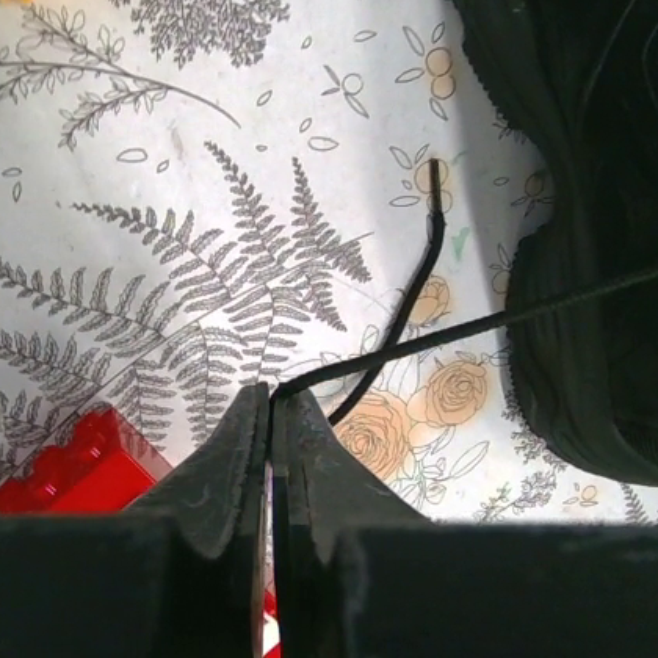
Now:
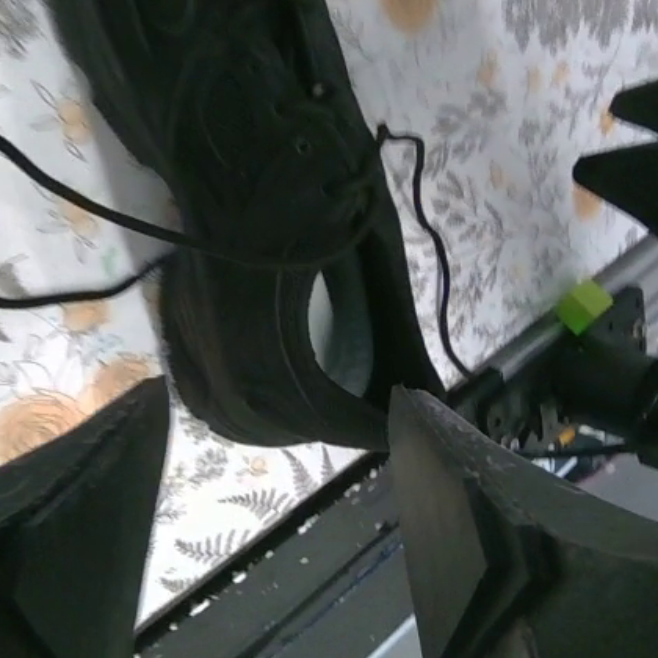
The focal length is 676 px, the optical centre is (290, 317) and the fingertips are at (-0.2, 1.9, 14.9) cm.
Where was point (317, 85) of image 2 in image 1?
out of view
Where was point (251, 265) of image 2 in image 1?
out of view
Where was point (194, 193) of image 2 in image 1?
[608, 165]
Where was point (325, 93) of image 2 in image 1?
out of view
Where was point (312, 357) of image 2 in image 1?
out of view
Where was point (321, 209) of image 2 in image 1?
out of view
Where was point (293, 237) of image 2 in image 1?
out of view
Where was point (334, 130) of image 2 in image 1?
out of view
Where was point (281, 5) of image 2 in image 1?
out of view
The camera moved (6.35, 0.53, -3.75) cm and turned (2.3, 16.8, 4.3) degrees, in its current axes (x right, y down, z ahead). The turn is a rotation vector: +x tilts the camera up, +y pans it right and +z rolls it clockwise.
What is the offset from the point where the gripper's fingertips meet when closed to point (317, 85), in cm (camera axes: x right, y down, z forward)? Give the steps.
In image 1: out of view, so can't triangulate
Depth ≈ 22.8 cm
Right of the camera = (x - centre x) · depth / focal length = (317 - 290) · 22.8 / 676 = 0.9 cm
Down from the camera = (y - centre y) · depth / focal length = (85 - 317) · 22.8 / 676 = -7.8 cm
From the fingertips = (right, down, depth) - fingertips = (0.9, -7.8, 22.8) - (-0.2, 1.9, 14.9) = (1.1, -9.7, 7.9) cm
Between the fingers? no
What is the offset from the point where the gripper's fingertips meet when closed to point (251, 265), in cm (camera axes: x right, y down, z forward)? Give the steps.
In image 1: out of view, so can't triangulate
Depth ≈ 23.0 cm
Right of the camera = (x - centre x) · depth / focal length = (251 - 290) · 23.0 / 676 = -1.3 cm
Down from the camera = (y - centre y) · depth / focal length = (265 - 317) · 23.0 / 676 = -1.8 cm
From the fingertips = (right, down, depth) - fingertips = (-1.3, -1.8, 23.0) - (-0.2, 1.9, 14.9) = (-1.1, -3.7, 8.1) cm
Between the fingers? no
